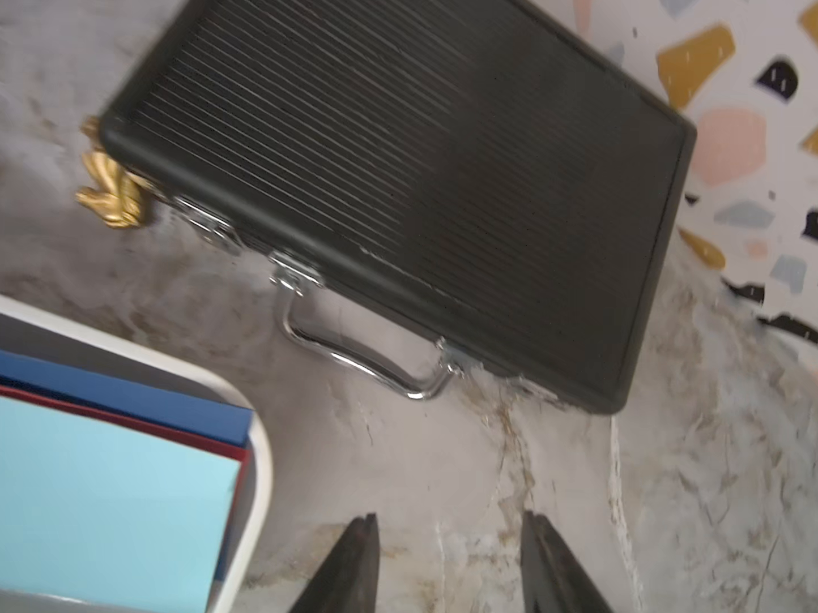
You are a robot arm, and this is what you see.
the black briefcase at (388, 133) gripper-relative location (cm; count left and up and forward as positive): 3.5, 7.9, 15.9
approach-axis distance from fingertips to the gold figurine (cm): 14.9
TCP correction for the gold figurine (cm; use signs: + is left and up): 18.2, 4.8
